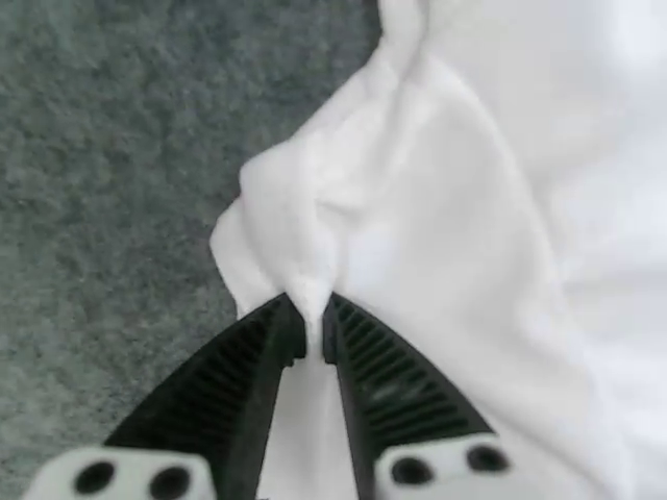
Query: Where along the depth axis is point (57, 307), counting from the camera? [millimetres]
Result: ~119 millimetres.
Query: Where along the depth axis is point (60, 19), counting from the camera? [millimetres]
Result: ~92 millimetres.
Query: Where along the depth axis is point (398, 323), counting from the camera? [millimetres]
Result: ~128 millimetres.
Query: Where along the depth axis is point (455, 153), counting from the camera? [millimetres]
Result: ~112 millimetres.
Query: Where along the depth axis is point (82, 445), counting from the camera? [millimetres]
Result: ~138 millimetres.
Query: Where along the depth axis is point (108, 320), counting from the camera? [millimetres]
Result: ~121 millimetres.
